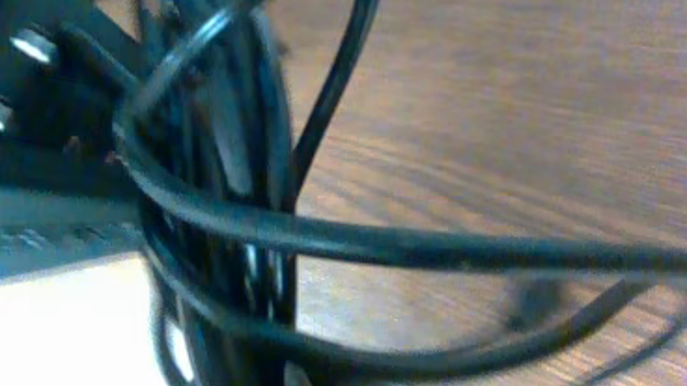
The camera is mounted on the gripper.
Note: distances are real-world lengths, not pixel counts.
The straight-line distance between pixel x=107, y=289 and pixel x=488, y=148 is twenty-six centimetres.
Comparing pixel x=372, y=60 with pixel x=488, y=148, the object at greater depth is pixel x=372, y=60.
Between pixel x=107, y=289 and pixel x=15, y=13, the object deeper in the scene is pixel x=107, y=289.
